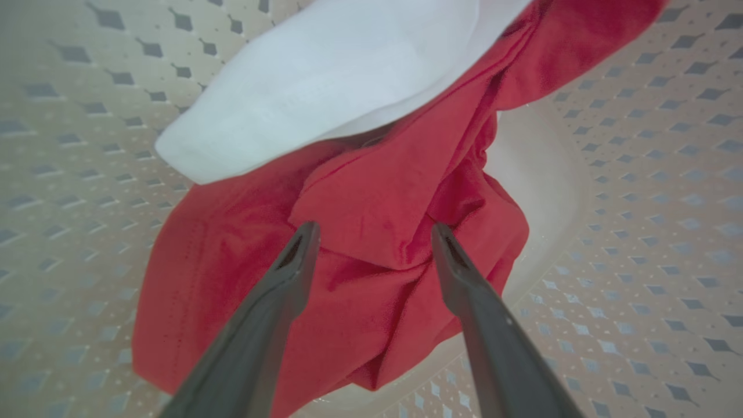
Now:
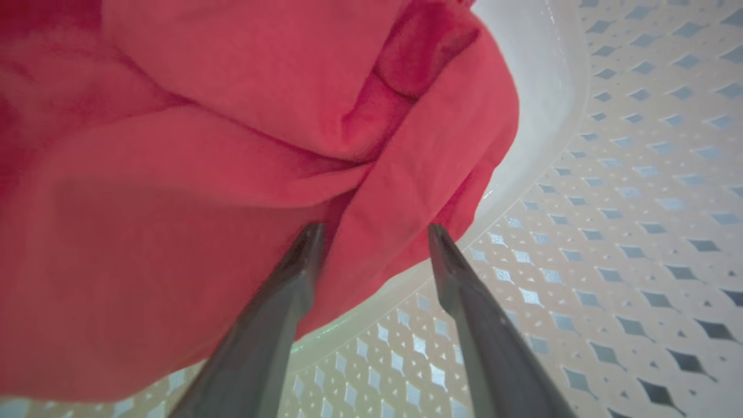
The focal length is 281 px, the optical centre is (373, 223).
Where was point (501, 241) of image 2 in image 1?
[529, 313]
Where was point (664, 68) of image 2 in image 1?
[645, 178]
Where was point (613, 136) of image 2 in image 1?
[613, 228]
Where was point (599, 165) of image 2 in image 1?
[603, 253]
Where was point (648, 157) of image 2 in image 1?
[639, 248]
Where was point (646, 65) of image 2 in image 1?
[631, 175]
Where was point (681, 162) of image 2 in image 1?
[663, 254]
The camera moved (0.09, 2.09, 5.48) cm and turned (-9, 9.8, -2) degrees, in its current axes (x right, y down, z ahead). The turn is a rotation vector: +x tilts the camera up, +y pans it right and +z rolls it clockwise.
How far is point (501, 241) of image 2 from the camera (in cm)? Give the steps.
In image 1: (529, 313)
Lens distortion: small
With the camera's turn undone = (529, 313) rotated by (9, -9.8, 2) degrees = (465, 266)
Disparity in x = 465 - 501 = -36 px
Pixels from centre = 465 - 373 = 92 px
Depth = (focal length × move right - pixels from centre × move ahead) / disparity = (281 × 0.09 - 92 × 5.48) / (-36) = (25.29 - 504.16) / (-36) = -478.87 / (-36) = 13.3 cm
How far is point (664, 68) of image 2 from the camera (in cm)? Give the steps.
In image 1: (645, 178)
Lens distortion: too large to triangulate
Depth by eye ≈ 10.8 cm
